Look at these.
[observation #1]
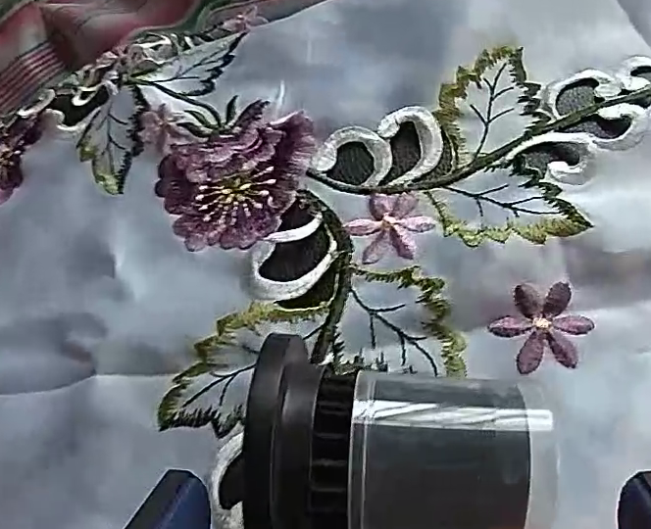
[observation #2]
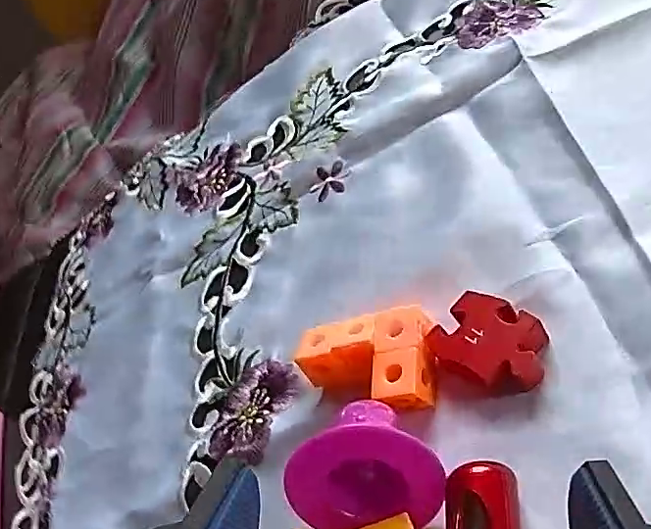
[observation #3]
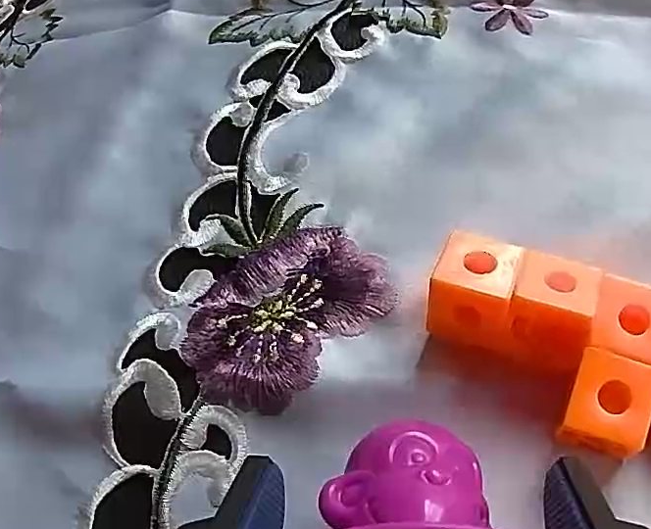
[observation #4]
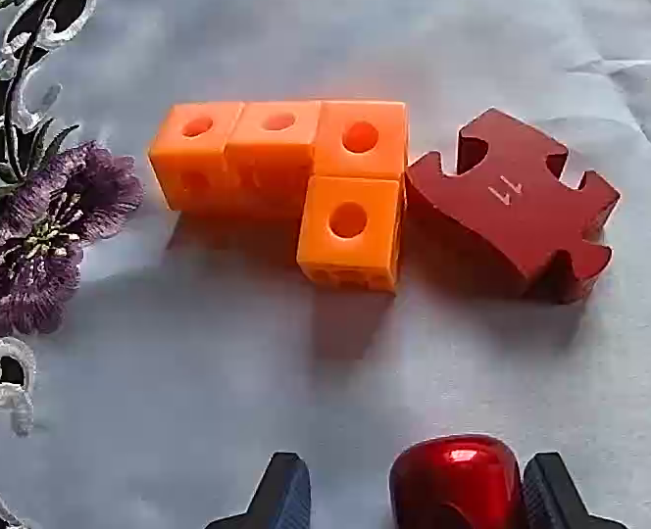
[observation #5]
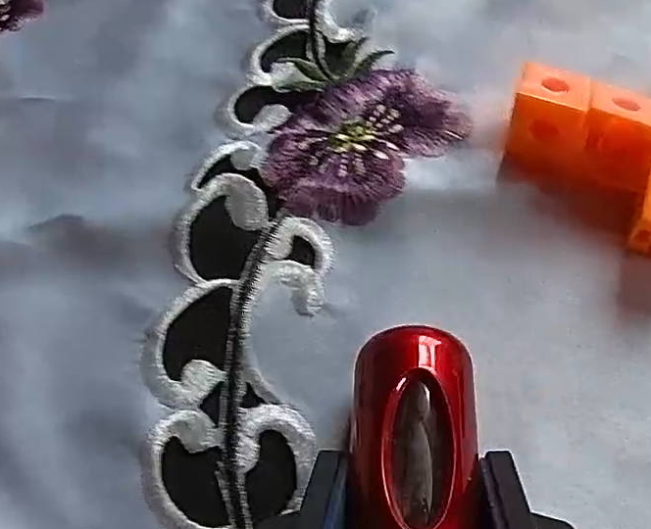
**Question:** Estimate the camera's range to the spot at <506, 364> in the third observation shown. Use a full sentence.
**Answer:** Looking through the camera, the spot at <506, 364> in the third observation shown is about 5.8in away.

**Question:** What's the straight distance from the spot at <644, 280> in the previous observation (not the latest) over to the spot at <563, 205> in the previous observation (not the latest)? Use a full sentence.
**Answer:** The distance from the spot at <644, 280> in the previous observation (not the latest) to the spot at <563, 205> in the previous observation (not the latest) is 1.1in.

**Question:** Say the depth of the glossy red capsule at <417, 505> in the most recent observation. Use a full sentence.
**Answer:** Seen from the camera, the glossy red capsule at <417, 505> in the most recent observation lies at a depth of 4.1in.

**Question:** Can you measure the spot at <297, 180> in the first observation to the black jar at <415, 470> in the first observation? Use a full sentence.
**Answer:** The distance from the spot at <297, 180> in the first observation to the black jar at <415, 470> in the first observation is 4.9in.

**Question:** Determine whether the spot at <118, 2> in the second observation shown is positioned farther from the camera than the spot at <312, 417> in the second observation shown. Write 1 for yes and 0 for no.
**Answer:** 1

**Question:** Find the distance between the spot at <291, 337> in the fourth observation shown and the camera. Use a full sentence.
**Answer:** Measured from the camera, the spot at <291, 337> in the fourth observation shown is 5.4in away.

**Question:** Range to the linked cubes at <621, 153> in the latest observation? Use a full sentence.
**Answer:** The estimated depth of the linked cubes at <621, 153> in the latest observation from the camera is 5.7in.

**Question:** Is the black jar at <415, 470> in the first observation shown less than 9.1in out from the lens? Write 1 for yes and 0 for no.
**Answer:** 1

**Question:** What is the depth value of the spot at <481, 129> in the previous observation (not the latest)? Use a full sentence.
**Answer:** Measured from the camera, the spot at <481, 129> in the previous observation (not the latest) is 5.3in away.

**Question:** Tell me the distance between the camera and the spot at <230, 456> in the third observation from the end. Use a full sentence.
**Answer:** From the lens, the spot at <230, 456> in the third observation from the end is about 5.9in away.

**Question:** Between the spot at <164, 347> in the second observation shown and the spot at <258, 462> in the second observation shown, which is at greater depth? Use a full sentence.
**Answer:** Measured from the camera, the farther of the spot at <164, 347> in the second observation shown and the spot at <258, 462> in the second observation shown is the spot at <164, 347> in the second observation shown.

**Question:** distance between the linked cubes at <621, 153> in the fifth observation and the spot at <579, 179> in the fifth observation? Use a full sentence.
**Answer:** The direct distance between the linked cubes at <621, 153> in the fifth observation and the spot at <579, 179> in the fifth observation works out to 0.6in.

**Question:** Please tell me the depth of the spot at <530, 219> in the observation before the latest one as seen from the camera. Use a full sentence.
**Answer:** Measured from the camera, the spot at <530, 219> in the observation before the latest one is 4.8in away.

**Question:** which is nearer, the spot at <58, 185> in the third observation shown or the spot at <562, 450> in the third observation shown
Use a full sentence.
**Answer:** From the camera's viewpoint, the closer of the spot at <58, 185> in the third observation shown and the spot at <562, 450> in the third observation shown is the spot at <562, 450> in the third observation shown.

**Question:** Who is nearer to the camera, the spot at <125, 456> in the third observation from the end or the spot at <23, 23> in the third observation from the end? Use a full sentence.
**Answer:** Between the spot at <125, 456> in the third observation from the end and the spot at <23, 23> in the third observation from the end, the lens is nearest to the spot at <125, 456> in the third observation from the end.

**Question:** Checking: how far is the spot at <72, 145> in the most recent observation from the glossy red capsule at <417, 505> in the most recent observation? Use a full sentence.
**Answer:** From the spot at <72, 145> in the most recent observation to the glossy red capsule at <417, 505> in the most recent observation it is 6.1in.

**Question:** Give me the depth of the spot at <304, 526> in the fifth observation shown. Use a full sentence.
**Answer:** The depth at the spot at <304, 526> in the fifth observation shown is 3.7in.

